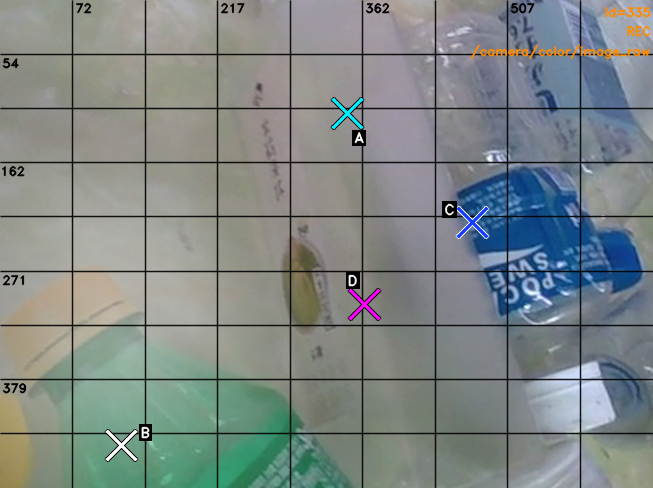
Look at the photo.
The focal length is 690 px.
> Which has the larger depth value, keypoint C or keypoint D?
keypoint C
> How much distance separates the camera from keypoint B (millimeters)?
154
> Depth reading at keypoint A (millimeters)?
225
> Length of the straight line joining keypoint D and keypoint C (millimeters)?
61
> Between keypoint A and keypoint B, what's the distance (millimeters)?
123
